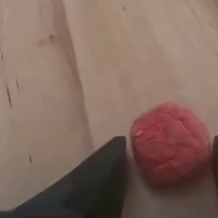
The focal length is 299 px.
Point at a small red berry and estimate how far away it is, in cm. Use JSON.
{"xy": [157, 158], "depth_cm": 9.4}
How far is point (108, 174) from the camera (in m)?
0.075
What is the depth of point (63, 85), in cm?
12.0
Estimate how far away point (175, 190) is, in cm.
9.8
